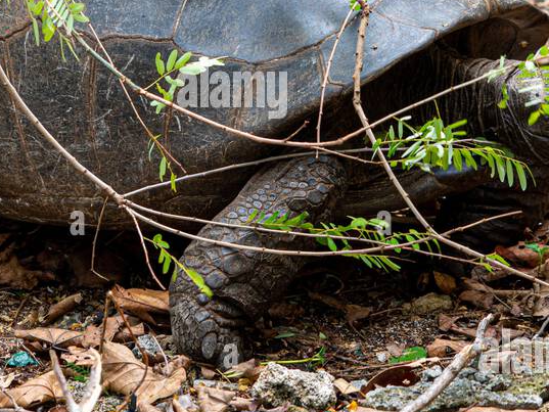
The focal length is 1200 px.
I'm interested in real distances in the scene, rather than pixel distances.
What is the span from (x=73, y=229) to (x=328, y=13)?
4.15 ft

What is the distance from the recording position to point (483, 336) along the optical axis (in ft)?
12.7

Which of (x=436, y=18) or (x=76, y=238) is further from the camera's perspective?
(x=76, y=238)

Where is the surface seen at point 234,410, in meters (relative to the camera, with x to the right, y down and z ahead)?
(-0.12, 0.60, 3.56)

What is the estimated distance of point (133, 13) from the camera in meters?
4.09

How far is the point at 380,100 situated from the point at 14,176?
1364 millimetres

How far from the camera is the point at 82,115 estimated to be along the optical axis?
4186mm

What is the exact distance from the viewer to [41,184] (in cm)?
433

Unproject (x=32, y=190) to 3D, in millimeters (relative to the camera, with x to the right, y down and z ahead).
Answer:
(-887, -56, 4366)

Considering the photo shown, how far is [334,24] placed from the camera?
4.00 m

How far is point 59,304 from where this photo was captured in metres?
4.36

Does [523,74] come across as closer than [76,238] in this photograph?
Yes

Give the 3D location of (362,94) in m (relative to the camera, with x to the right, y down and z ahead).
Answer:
(0.31, -0.39, 4.18)

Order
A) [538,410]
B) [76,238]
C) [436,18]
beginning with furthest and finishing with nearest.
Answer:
[76,238], [436,18], [538,410]

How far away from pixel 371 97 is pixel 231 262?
82cm

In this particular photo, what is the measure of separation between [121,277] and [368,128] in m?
1.76

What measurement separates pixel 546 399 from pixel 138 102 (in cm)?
165

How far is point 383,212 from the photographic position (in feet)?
14.3

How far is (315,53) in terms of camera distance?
394cm

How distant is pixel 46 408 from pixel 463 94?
195 centimetres

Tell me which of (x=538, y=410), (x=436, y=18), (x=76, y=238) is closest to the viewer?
(x=538, y=410)

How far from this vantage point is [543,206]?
15.4 ft

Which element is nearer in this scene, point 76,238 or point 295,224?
point 295,224
